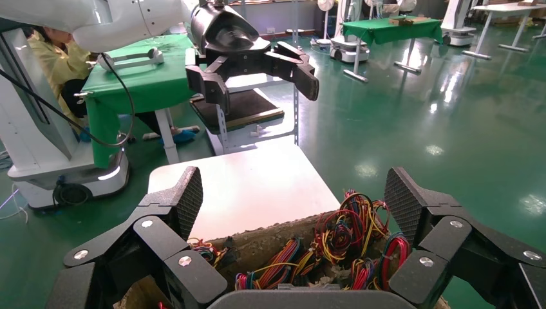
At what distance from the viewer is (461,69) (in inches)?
142.83

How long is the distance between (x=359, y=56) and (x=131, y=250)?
4078mm

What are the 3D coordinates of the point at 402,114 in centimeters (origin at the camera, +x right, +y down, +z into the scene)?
(116.4, -39.5, 254.9)

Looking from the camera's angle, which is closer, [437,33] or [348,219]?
[348,219]

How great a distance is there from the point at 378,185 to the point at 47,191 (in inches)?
80.65

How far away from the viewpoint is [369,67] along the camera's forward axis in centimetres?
381.1

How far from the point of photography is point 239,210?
865mm

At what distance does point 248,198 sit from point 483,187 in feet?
5.09

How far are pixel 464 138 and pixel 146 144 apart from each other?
262.1 centimetres

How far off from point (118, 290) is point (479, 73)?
4401 millimetres

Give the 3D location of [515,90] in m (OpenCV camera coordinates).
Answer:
(2.548, -0.712, 2.946)

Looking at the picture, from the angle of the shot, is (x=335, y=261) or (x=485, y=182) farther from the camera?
(x=485, y=182)

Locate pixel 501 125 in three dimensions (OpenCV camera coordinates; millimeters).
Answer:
(1888, -264, 2313)

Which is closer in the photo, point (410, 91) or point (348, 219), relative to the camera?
point (348, 219)

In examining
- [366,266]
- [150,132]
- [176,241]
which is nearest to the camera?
[176,241]

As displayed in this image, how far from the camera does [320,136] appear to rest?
7.387ft

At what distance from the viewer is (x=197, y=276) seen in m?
0.08

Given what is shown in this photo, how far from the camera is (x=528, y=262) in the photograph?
0.08 meters

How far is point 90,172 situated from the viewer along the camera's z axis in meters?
1.79

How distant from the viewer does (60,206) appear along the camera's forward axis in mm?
1821

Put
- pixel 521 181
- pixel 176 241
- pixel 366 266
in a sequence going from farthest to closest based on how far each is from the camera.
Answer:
1. pixel 521 181
2. pixel 366 266
3. pixel 176 241

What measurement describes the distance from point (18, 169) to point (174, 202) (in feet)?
6.92

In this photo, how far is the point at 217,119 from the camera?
1.78 meters
